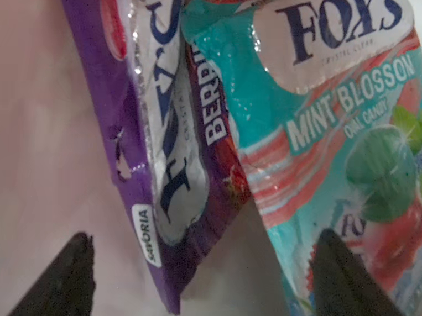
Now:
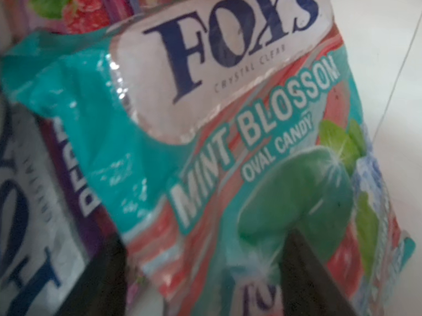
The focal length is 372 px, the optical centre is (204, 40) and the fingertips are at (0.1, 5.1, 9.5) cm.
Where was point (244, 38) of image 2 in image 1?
[343, 28]
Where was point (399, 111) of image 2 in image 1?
out of view
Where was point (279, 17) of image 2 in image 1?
[370, 16]
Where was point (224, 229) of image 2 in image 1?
[334, 168]
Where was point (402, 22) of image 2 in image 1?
out of view
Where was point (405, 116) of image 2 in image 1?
out of view
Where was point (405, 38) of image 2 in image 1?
out of view
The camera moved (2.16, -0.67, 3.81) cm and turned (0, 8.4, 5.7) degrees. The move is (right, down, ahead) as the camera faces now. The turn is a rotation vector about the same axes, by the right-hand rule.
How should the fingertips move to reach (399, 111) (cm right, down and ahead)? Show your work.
In image 1: out of view, so can't triangulate
Depth by eye ~ 16.5 cm
Right of the camera ~ 8.7 cm
Down from the camera ~ 3.0 cm
From the fingertips = (right, down, depth) - fingertips = (8.7, 3.0, 16.5) - (0.1, 5.1, 9.5) = (8.6, -2.1, 7.0) cm
Would the fingertips close on that exact spot? no
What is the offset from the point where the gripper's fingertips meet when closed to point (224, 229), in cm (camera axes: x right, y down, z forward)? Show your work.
In image 1: (334, 168)
Lens distortion: small
Corrected for the turn = (334, 168) rotated by (0, -8.4, -5.7) degrees = (287, 152)
Parallax in y = 152 - 229 = -77 px
Pixels from centre = 152 - 40 = 112 px
Depth = (focal length * move down - pixels from centre * move ahead) / parallax = (372 * (-0.67) - 112 * 3.81) / (-77) = (-249.24 - 426.72) / (-77) = -675.96 / (-77) = 8.8 cm
Right of the camera ~ 0.5 cm
Down from the camera ~ 4.2 cm
From the fingertips = (right, down, depth) - fingertips = (0.5, 4.2, 8.8) - (0.1, 5.1, 9.5) = (0.4, -0.9, -0.7) cm
Would the fingertips close on that exact spot? maybe
